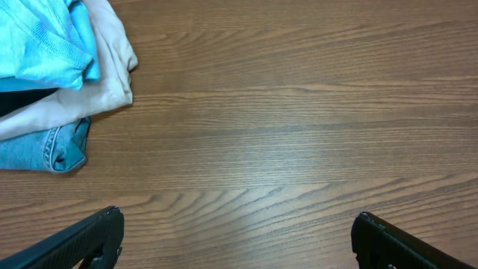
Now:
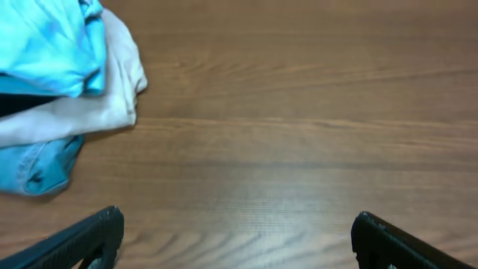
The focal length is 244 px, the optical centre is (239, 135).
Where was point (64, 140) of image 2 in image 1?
[74, 123]
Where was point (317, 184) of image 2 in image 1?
[295, 144]
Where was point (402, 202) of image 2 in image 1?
[365, 155]
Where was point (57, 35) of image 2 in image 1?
[49, 34]
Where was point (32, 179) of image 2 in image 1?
[57, 160]
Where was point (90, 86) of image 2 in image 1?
[88, 76]
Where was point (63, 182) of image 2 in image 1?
[82, 159]
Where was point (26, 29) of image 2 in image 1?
[20, 32]
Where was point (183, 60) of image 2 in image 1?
[168, 30]
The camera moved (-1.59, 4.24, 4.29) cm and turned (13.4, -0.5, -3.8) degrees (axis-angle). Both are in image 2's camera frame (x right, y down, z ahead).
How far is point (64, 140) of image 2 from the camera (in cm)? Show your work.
Match in image 1: (74, 123)
Lens distortion: small
Corrected for the turn = (74, 123) rotated by (-13.4, 0.5, 3.8) degrees = (75, 169)
Shift in y = 169 − 140 = 29 px
Pixels from centre = 169 − 135 = 34 px
Depth = (focal length × move down − pixels from centre × move ahead) ÷ shift = (244 × 4.24 − 34 × 4.29) ÷ 29 = (1034.56 − 145.86) ÷ 29 = 888.7 ÷ 29 = 30.6 cm
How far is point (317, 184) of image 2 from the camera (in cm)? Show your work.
Match in image 1: (295, 144)
Lens distortion: small
Corrected for the turn = (295, 144) rotated by (-13.4, 0.5, 3.8) degrees = (297, 207)
Shift in y = 207 − 184 = 23 px
Pixels from centre = 207 − 135 = 72 px
Depth = (focal length × move down − pixels from centre × move ahead) ÷ shift = (244 × 4.24 − 72 × 4.29) ÷ 23 = (1034.56 − 308.88) ÷ 23 = 725.68 ÷ 23 = 31.6 cm
